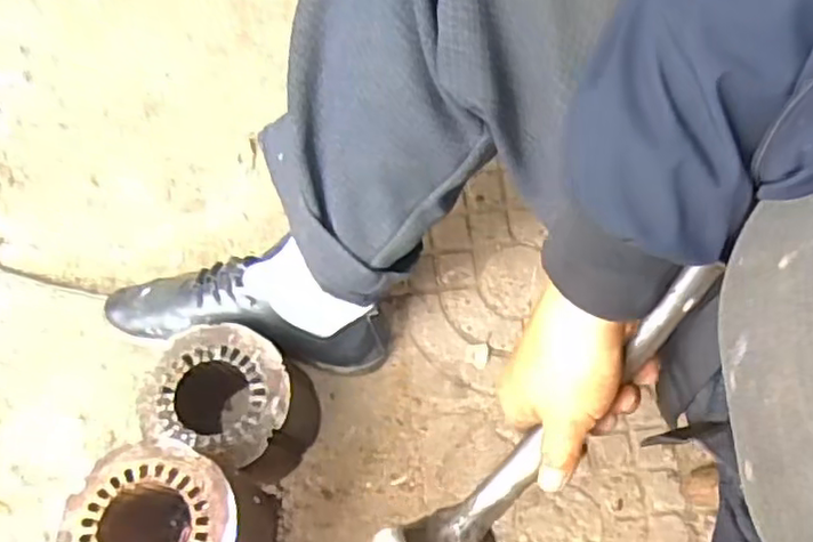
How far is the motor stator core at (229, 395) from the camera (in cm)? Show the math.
Endpoints: (153, 367), (319, 432)
Physical span ≈ 16.5 cm
Span in the image = √((319 − 153)² + (432 − 367)²) = 178 px
Focal length ≈ 740 px
Distance from the camera = focal length × physical span ÷ span in the image = 740 × 16.5 ÷ 178 = 68.6 cm
